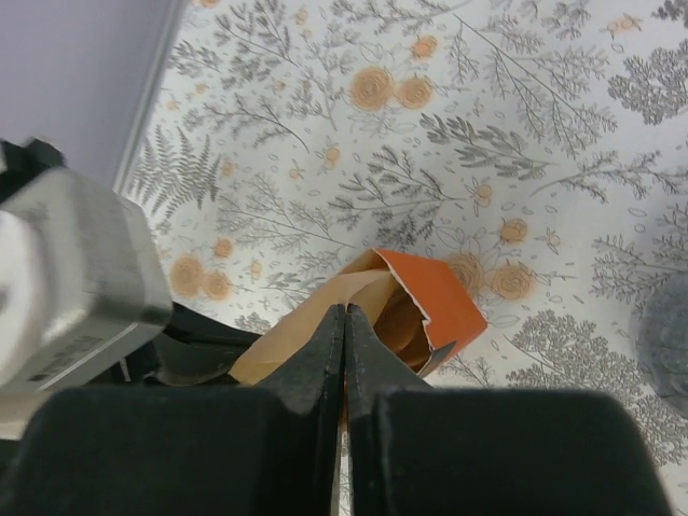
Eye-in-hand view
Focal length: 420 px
[request] the depth at the point at [180, 296] (cm)?
[reply] 44.9 cm
[request] Estimate the distance that separates the point at [307, 102] and the point at [266, 227]. Give it in cm.
[reply] 12.4 cm
[request] From the viewpoint of this shot, is the point at [468, 373] under 63 cm away?
[reply] Yes
[request] Which is closest to the camera between the point at [307, 102] and the point at [65, 138]?
[reply] The point at [307, 102]
